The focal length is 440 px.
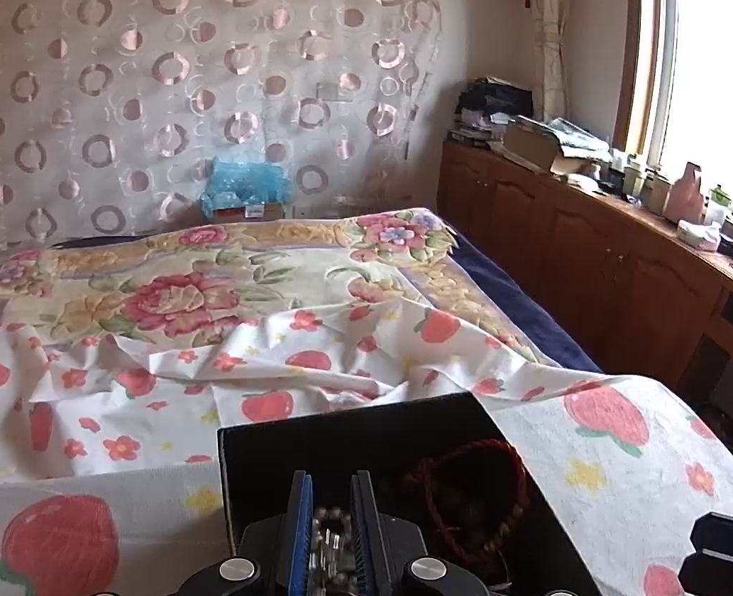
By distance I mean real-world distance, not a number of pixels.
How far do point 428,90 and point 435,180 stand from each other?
18.86 inches

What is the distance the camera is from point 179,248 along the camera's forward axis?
3.711 feet

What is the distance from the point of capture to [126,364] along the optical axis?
0.69 m

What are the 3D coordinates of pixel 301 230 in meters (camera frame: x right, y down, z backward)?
(-0.185, -0.200, -1.263)

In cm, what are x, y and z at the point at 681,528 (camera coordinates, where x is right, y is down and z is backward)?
(21.6, 13.7, -20.4)

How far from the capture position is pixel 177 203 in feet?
5.92

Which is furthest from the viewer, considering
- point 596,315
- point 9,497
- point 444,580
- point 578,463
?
point 596,315

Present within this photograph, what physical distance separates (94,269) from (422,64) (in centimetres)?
167.5

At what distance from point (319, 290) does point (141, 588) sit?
0.87 meters

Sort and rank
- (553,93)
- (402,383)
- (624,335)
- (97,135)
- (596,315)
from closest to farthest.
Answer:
(402,383) → (624,335) → (596,315) → (97,135) → (553,93)

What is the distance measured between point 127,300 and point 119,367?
278 millimetres

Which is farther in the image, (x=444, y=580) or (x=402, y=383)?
(x=402, y=383)

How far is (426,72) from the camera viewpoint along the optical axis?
6.231 ft

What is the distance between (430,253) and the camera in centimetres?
124.0

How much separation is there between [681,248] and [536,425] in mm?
1141

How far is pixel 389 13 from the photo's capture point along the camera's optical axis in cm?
170.6

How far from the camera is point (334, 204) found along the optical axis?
2048mm

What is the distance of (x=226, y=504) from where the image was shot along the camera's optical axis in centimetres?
14.4

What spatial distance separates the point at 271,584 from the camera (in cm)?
6.9

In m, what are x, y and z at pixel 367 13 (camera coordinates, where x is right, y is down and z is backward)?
(0.031, -1.299, -1.678)

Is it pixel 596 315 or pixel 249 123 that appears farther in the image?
pixel 249 123

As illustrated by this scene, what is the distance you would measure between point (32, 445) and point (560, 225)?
1666 millimetres

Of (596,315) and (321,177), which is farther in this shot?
(321,177)
